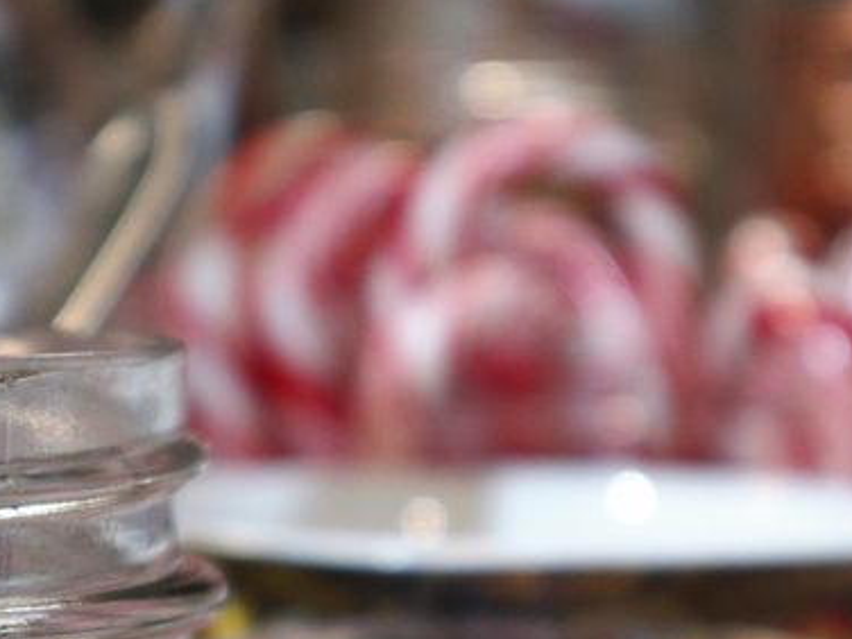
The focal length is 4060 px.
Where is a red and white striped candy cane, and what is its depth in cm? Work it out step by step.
Pixel: (531, 297)
Opposite edges: (418, 456), (640, 143)
Apparent size = √((640 - 418)² + (456 - 143)²) = 384 px
Physical size ≈ 5.4 cm
Distance = focal length × physical size / apparent size = 4060 × 5.4 / 384 = 57.1 cm
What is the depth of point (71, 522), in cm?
38.1
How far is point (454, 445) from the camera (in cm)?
56.5
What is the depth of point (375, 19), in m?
0.652
